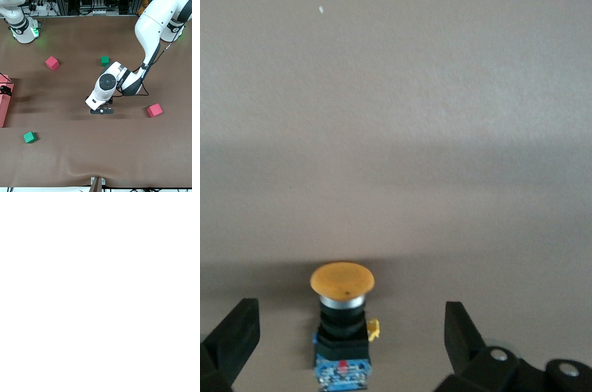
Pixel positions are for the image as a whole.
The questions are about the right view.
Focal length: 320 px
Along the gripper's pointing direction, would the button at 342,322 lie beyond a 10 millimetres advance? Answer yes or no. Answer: yes
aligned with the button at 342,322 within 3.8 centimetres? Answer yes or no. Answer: yes
